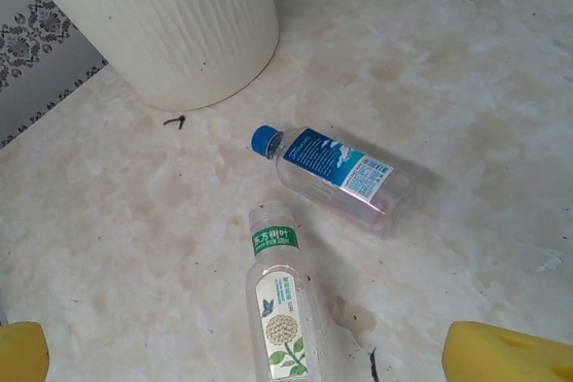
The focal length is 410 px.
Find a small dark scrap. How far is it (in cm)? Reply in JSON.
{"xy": [372, 359], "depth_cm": 32.1}
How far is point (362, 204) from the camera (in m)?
0.34
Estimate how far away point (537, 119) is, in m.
0.38
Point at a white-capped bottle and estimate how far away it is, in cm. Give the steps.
Location: (286, 321)
Edge pixels: (247, 305), (315, 296)
Size in the image = sqrt((315 - 247)^2 + (305 - 296)^2) = 69 px
Real size ≈ 5.3 cm
Depth = focal length * real size / size in the image = 410 * 5.3 / 69 = 31.5 cm
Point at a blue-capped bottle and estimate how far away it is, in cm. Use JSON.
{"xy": [324, 169], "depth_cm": 35.5}
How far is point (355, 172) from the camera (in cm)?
34.4
